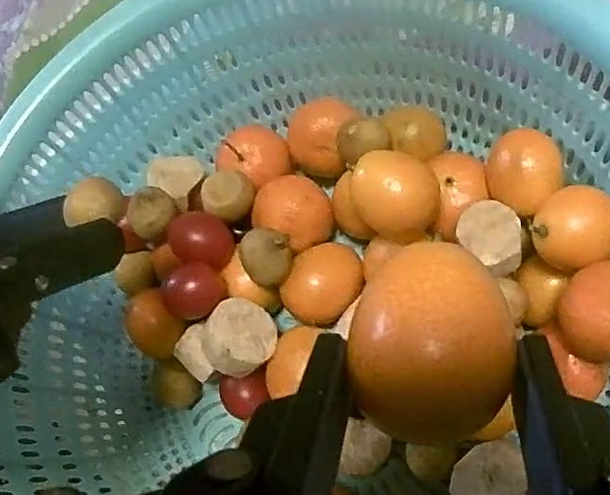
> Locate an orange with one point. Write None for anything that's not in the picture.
432,343
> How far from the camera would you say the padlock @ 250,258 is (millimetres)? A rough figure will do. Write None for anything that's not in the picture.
None
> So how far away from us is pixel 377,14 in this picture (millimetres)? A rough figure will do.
Looks like 254 mm.
